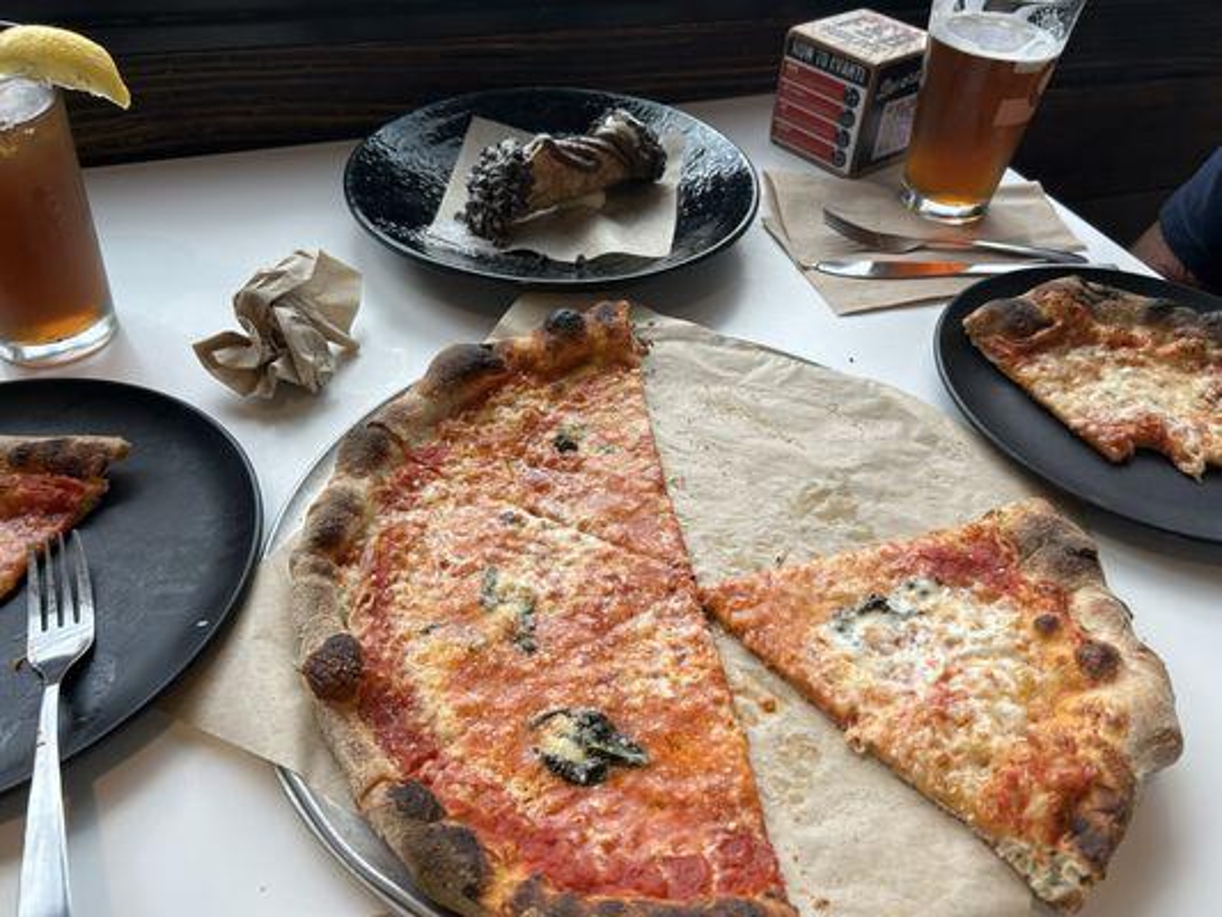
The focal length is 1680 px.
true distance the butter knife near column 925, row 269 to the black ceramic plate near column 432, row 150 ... 29.7 cm
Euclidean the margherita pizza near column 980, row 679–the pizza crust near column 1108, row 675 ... 5.3 cm
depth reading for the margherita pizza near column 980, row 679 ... 72.4 cm
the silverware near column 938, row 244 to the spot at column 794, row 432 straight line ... 20.2 cm
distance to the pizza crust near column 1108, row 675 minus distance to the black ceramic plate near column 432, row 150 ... -28.6 cm
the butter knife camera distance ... 95.3 cm
